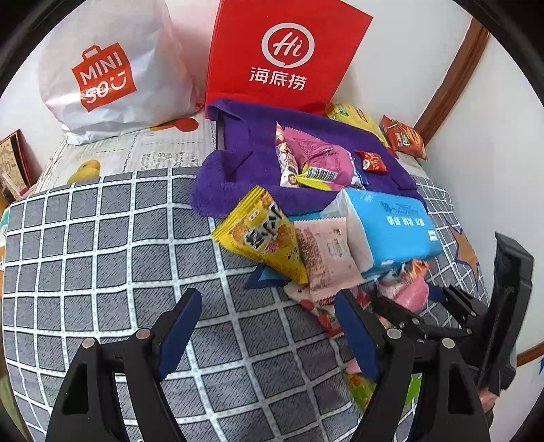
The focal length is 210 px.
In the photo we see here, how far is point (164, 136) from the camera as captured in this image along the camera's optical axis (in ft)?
0.849

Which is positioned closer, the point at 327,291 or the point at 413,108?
the point at 327,291

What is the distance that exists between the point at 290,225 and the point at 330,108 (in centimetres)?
35.1

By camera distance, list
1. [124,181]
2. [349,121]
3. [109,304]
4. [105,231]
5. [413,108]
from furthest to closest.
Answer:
[413,108], [349,121], [124,181], [105,231], [109,304]

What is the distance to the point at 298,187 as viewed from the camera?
20.8 centimetres

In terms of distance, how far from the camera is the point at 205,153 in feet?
0.846

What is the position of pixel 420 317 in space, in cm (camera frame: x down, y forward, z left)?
(6.9, 13.3, -12.9)

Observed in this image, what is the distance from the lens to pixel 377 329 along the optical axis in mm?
73

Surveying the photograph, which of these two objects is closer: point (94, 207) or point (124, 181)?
point (94, 207)

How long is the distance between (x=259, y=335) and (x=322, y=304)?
0.198 ft

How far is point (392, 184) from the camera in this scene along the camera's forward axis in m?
0.325

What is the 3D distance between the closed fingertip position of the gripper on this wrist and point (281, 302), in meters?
0.056

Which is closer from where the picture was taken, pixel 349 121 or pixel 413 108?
pixel 349 121

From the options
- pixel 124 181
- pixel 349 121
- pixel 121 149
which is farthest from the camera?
pixel 349 121

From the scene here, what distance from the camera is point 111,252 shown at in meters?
0.157

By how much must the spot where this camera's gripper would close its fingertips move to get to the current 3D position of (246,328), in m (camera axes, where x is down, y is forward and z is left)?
(0.041, 0.030, 0.018)

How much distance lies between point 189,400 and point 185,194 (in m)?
0.194

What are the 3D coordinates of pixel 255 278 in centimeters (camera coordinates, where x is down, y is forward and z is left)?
(3.8, 18.6, 1.1)

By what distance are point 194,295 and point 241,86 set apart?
1.063 ft

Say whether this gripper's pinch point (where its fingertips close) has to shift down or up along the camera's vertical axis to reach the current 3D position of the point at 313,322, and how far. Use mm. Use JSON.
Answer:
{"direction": "down", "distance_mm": 44}

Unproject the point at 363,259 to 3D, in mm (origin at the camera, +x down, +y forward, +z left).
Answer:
(21, 177, -87)

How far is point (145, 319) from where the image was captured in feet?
0.458

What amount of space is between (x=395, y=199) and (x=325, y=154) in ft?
0.329

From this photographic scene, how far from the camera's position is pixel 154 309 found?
0.147m

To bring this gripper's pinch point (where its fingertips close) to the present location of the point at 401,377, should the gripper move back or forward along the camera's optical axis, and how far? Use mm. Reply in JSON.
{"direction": "back", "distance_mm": 84}

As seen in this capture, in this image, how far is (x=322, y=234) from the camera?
0.640ft

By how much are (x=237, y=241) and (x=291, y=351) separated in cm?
10.5
